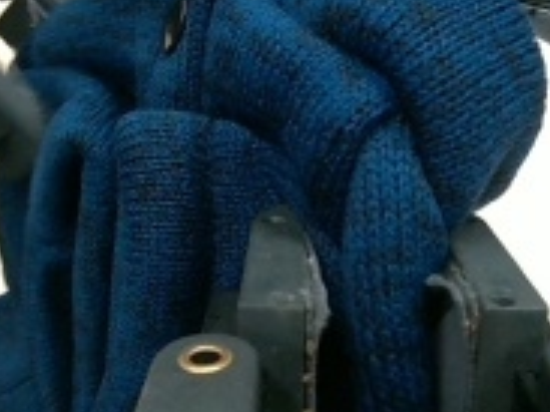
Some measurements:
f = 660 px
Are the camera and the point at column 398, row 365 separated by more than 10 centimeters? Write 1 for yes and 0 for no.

0

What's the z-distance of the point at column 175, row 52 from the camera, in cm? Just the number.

12

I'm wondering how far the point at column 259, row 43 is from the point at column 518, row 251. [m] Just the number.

0.24

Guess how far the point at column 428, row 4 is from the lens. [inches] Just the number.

3

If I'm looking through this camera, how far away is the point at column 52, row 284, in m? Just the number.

0.16

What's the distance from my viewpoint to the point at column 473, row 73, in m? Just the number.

0.09

